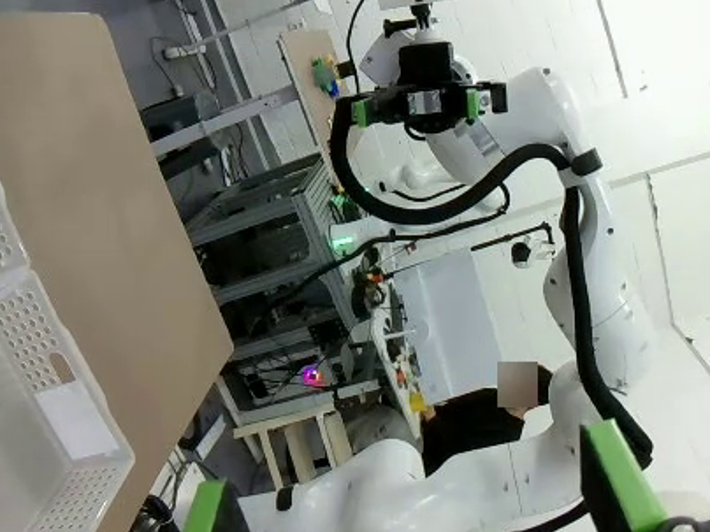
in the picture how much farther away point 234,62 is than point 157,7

about 0.54 m

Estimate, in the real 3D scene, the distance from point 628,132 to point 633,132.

about 0.03 m

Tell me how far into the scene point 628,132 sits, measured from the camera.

about 3.54 m

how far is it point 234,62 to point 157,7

about 0.65 m

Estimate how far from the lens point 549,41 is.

about 3.42 m

